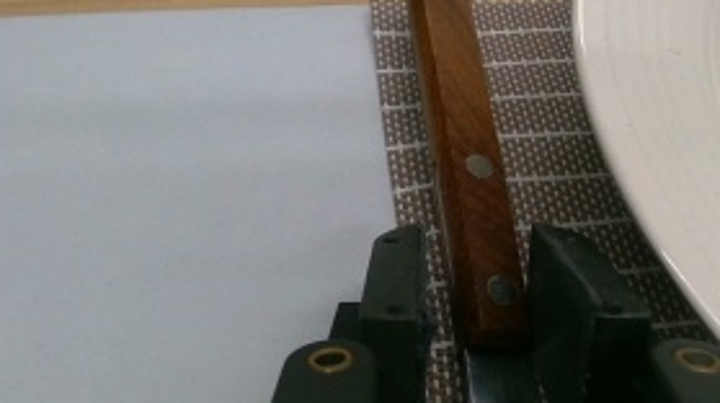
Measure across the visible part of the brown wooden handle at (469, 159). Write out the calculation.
Actual size ≈ 1.2 cm
Edge pixels: (434, 165), (498, 156)
Apparent size = √((498 − 434)² + (165 − 156)²) = 65 px
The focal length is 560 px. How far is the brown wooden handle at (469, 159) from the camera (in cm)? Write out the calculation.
Depth = focal length × actual size ÷ apparent size = 560 × 1.2 ÷ 65 = 10.3 cm
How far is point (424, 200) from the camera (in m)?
0.125
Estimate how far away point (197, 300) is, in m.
0.112
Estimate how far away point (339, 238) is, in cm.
12.0
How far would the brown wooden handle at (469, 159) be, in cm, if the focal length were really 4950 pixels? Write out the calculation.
Depth = focal length × actual size ÷ apparent size = 4950 × 1.2 ÷ 65 = 91.4 cm
